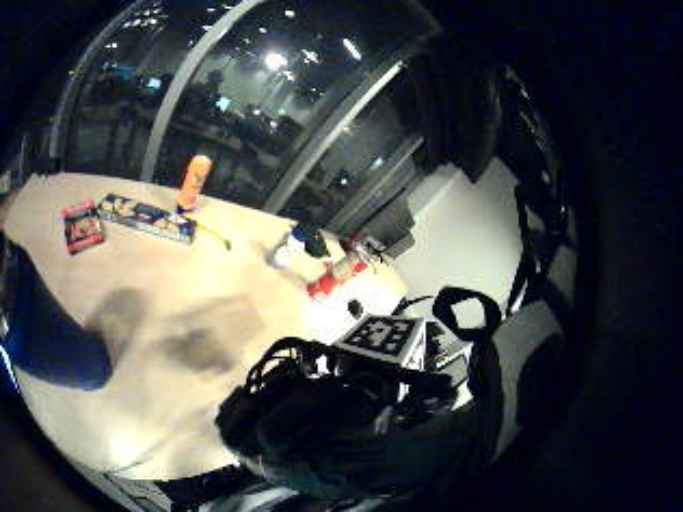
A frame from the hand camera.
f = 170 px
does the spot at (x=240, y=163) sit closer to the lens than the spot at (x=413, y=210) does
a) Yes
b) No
a

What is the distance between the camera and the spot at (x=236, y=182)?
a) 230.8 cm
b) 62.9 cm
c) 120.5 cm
b

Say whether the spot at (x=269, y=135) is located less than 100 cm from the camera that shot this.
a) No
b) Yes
b

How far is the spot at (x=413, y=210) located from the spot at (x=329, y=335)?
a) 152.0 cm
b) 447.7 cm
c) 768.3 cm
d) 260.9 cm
a

